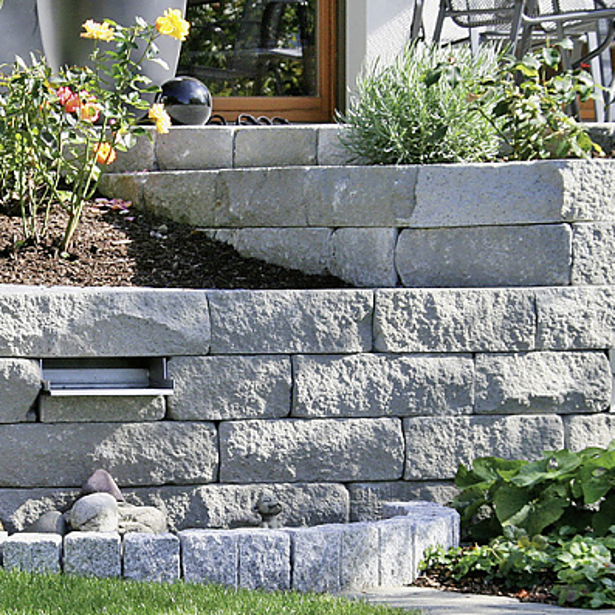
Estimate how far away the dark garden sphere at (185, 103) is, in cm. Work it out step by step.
Edges: (158, 99), (212, 99)
Physical size: about 25.0 cm
Size in pixels = 212 - 158 = 54 px
Focal length: about 2840 px
Depth = focal length * physical size / size in pixels = 2840 * 25.0 / 54 = 1314.8 cm
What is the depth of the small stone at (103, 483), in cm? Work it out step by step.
Edges: (82, 489), (124, 498)
Physical size: about 14.9 cm
Size in pixels = sqrt((124 - 82)^2 + (498 - 489)^2) = 43 px
Depth = focal length * physical size / size in pixels = 2840 * 14.9 / 43 = 984.1 cm
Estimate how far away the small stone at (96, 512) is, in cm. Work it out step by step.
Edges: (67, 516), (120, 516)
Physical size: about 17.4 cm
Size in pixels = 120 - 67 = 53 px
Depth = focal length * physical size / size in pixels = 2840 * 17.4 / 53 = 932.4 cm
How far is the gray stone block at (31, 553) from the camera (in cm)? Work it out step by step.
Edges: (1, 550), (61, 552)
Physical size: about 18.5 cm
Size in pixels = sqrt((61 - 1)^2 + (552 - 550)^2) = 60 px
Depth = focal length * physical size / size in pixels = 2840 * 18.5 / 60 = 875.7 cm
